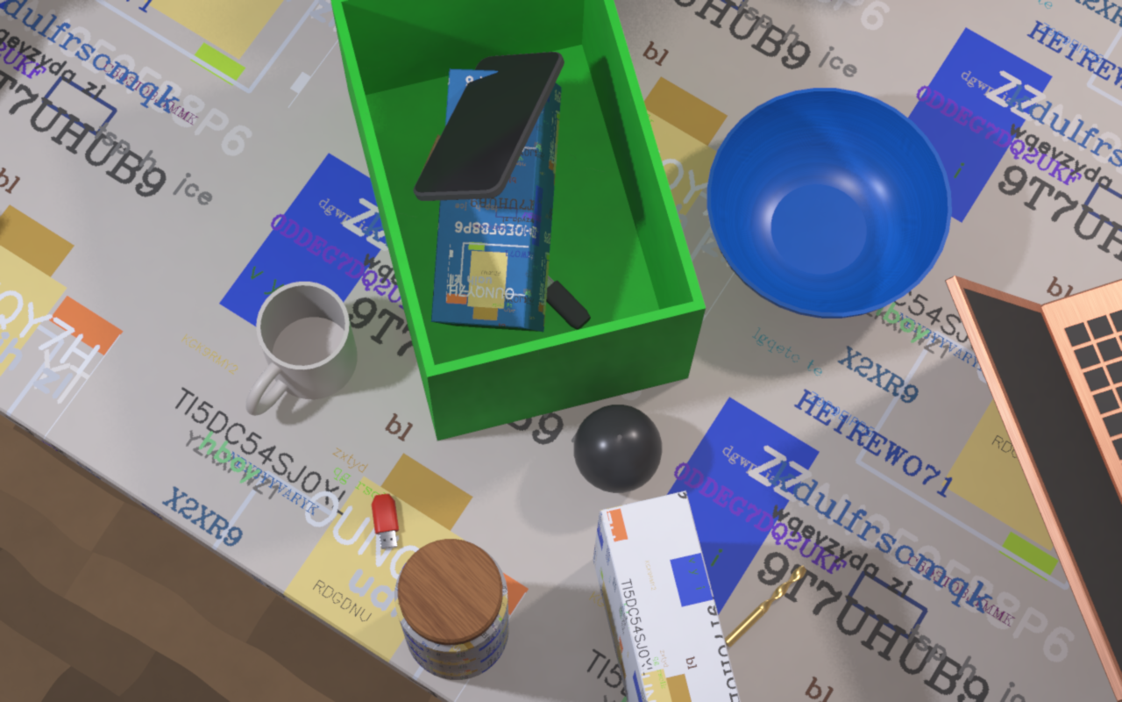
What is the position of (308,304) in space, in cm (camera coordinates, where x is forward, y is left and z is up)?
(161.2, 19.3, 3.6)

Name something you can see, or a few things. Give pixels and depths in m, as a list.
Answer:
- box (500, 235): 1.567 m
- plug (566, 304): 1.637 m

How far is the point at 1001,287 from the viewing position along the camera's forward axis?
1.663 meters

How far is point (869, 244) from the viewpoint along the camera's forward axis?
1666mm

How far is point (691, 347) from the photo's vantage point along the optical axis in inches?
61.27

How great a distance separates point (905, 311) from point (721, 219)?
0.531 feet

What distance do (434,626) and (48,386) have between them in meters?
0.403

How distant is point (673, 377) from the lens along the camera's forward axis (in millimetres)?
1624

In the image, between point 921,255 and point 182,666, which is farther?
point 182,666

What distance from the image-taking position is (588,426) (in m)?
1.566

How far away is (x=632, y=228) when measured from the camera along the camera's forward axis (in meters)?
1.669

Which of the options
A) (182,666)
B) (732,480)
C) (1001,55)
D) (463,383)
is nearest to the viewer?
(463,383)

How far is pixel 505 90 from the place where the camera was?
1.551 m

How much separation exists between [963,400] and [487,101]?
17.13 inches

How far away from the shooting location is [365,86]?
168.5 centimetres

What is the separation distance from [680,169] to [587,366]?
23.3 centimetres

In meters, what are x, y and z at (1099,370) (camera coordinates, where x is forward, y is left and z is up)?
(1.629, -0.415, -0.015)

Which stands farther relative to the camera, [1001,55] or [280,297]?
[1001,55]
